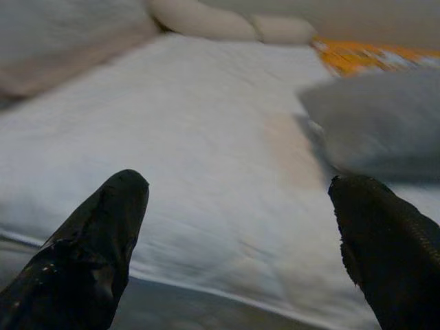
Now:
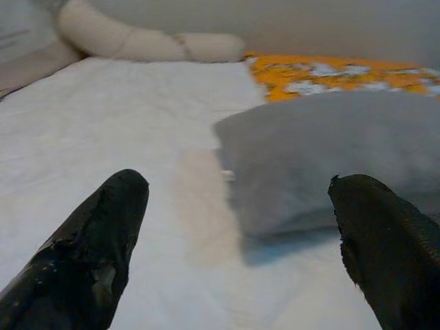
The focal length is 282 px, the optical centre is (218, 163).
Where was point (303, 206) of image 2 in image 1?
[385, 149]
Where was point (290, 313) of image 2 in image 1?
hidden
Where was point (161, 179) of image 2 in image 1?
[253, 131]
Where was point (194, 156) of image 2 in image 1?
[277, 118]
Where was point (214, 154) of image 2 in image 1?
[294, 117]
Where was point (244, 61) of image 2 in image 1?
[312, 45]
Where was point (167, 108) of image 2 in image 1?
[246, 80]
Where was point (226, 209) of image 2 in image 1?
[310, 156]
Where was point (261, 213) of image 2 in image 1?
[351, 150]
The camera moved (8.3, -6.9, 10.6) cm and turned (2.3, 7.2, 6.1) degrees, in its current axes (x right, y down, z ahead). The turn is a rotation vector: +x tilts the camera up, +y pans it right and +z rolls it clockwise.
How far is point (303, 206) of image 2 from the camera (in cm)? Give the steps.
Match in image 1: (385, 149)
Lens distortion: small
With the camera's turn undone = (385, 149) rotated by (-2.3, -7.2, -6.1) degrees = (338, 146)
Disparity in y = 146 − 206 = -60 px
Pixels from centre = 146 − 163 = -17 px
Depth = (focal length × move down − pixels from centre × move ahead) ÷ disparity = (282 × (-6.9) − (-17) × 10.6) ÷ (-60) = (-1945.8 − (-180.2)) ÷ (-60) = -1765.6 ÷ (-60) = 29.4 cm
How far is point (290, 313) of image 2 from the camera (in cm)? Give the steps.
Match in image 1: hidden, so can't triangulate
Depth ≈ 27.7 cm
